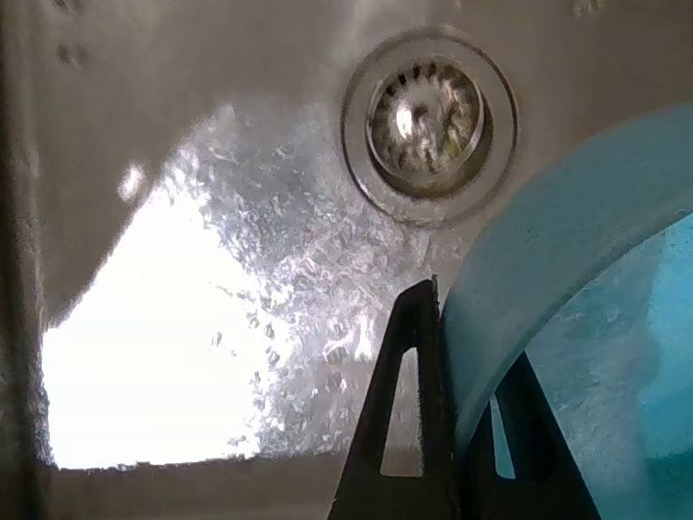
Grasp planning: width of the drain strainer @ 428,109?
4.5 inches
